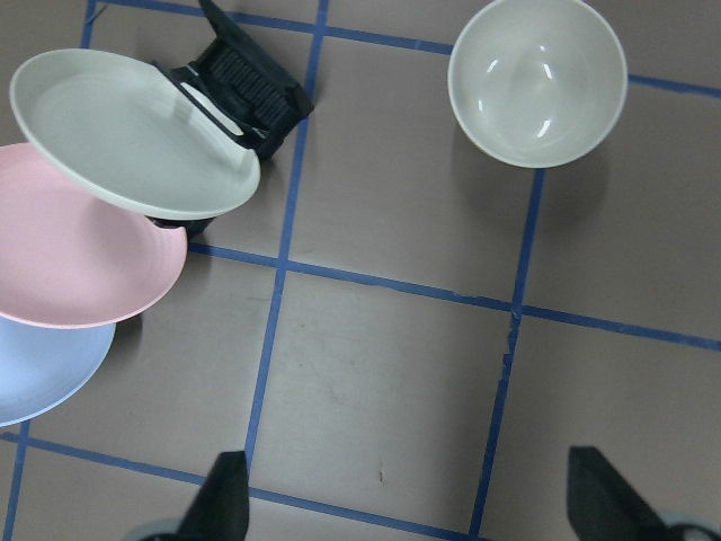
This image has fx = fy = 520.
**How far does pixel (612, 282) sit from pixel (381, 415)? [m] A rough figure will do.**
0.27 meters

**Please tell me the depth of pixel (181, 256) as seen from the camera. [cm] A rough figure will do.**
50 centimeters

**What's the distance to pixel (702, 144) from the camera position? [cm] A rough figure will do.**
51 centimeters

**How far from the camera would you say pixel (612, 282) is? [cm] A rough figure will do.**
52 centimeters

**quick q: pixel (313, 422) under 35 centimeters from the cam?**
no

